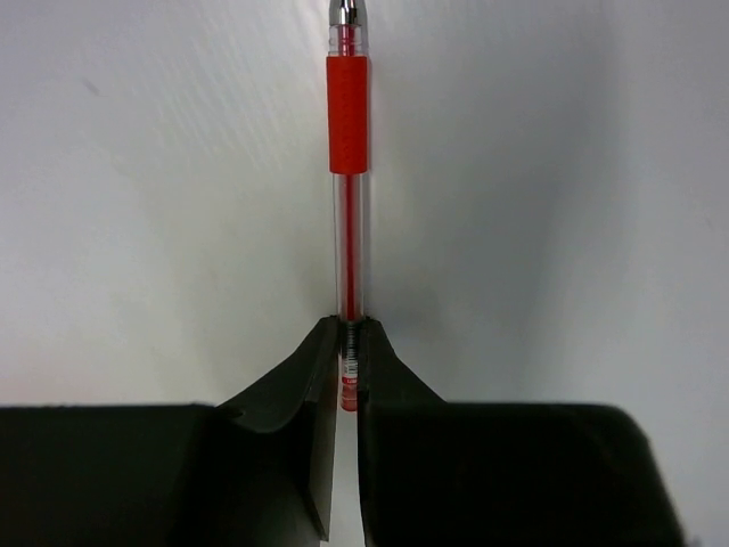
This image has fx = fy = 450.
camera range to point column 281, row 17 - 10.9 centimeters
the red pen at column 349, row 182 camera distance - 12.5 centimeters
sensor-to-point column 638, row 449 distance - 3.2 centimeters
